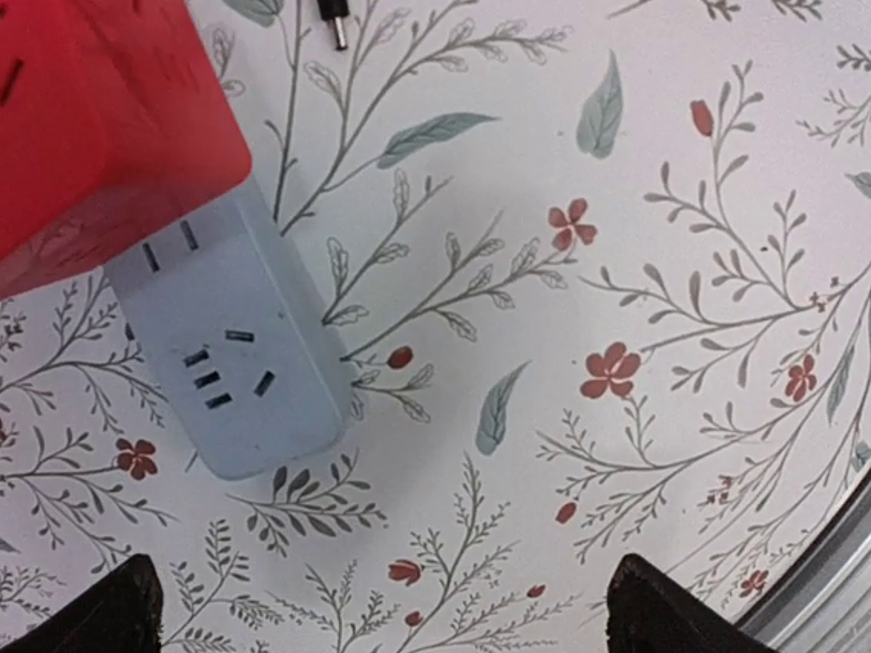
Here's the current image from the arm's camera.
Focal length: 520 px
Q1. A gripper starting at the camera moves straight at a fixed speed. Which of the grey power strip or the red cube at (x=43, y=118) takes less time to reach? Answer in JSON.
A1. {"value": "the red cube"}

Q2. Would the red cube at (x=43, y=118) need a longer hook than the grey power strip to pull it in to the camera? Answer in JSON.
A2. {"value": "no"}

Q3. Sweeping right in the camera image, does the gripper travel away from or toward the grey power strip? Answer in JSON.
A3. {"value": "away from"}

Q4. Would it be wrong to say the gripper is to the left of the grey power strip in the wrist camera image? Answer in JSON.
A4. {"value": "yes"}

